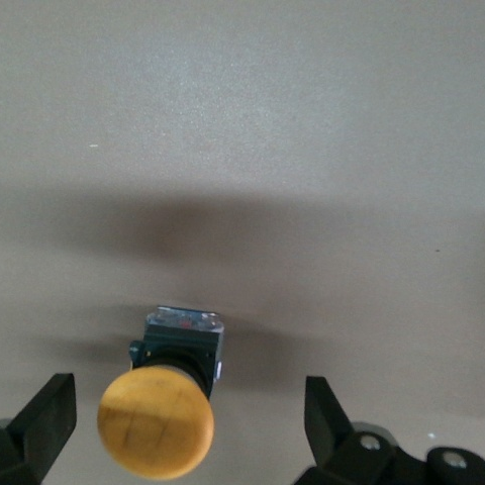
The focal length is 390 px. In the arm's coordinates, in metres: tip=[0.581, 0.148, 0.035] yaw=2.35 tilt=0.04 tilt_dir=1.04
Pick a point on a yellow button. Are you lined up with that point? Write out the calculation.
Yellow button: pixel (155, 414)
Spot straight below the gripper: (194, 386)
Offset right in the picture ≈ -0.010 m
Offset up in the picture ≈ 0.013 m (measured parallel to the ground, though from here the point appears below the landing spot)
Picture right, in the arm's axes = (cos(yaw), sin(yaw)) = (cos(2.35), sin(2.35)) = (-0.703, 0.711)
Picture up, in the arm's axes = (-sin(yaw), cos(yaw)) = (-0.711, -0.703)
Move = offset right * picture right + offset up * picture up = -0.010 * (-0.703, 0.711) + 0.013 * (-0.711, -0.703) = (-0.002, -0.016) m
Target = tip + move = (0.581, 0.148) + (-0.002, -0.016) = (0.579, 0.132) m
Length of the move = sqrt((-0.002)^2 + (-0.016)^2) = 0.016 m
Lined up (within 0.02 m)? 0.016 < 0.02, so yes
